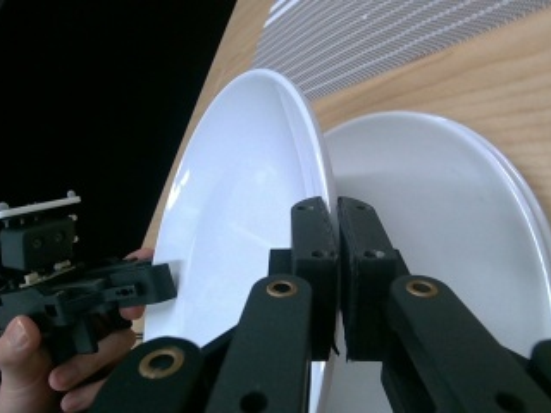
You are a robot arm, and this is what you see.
Can you measure pixel column 393, row 327 to the top plate located at column 235, row 172, in cm? 16.6 centimetres
Please identify which of pixel column 23, row 274 and pixel column 443, row 138 is nearest the camera. pixel column 443, row 138
Using depth, how far is pixel column 407, row 117 from pixel column 23, row 274, in cm? 28.0 centimetres
How distant is pixel column 353, row 222 from pixel column 229, row 281, in cm? 14.2 centimetres
